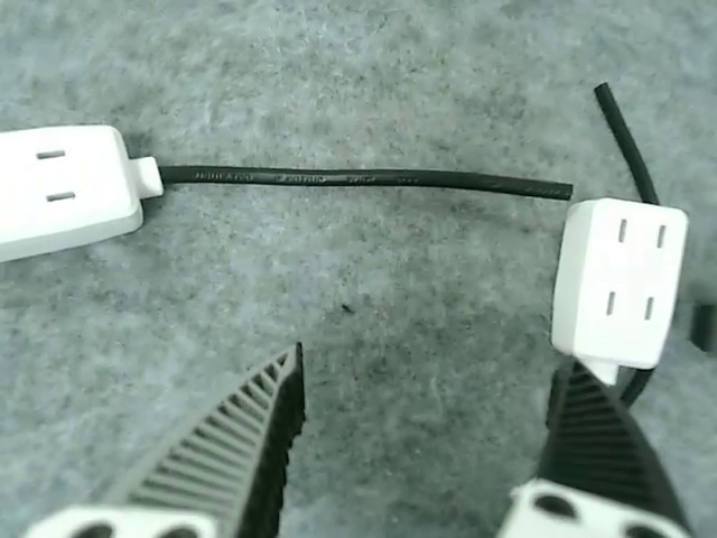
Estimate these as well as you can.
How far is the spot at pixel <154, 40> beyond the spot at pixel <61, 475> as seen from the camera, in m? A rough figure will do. 0.03 metres
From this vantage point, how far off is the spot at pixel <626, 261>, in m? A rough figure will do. 0.15 metres
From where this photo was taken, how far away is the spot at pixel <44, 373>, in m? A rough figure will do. 0.14 metres
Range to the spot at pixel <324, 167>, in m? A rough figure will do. 0.17 metres
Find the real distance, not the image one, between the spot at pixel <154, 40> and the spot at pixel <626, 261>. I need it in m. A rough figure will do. 0.17 metres
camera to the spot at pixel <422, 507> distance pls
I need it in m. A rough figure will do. 0.15 metres
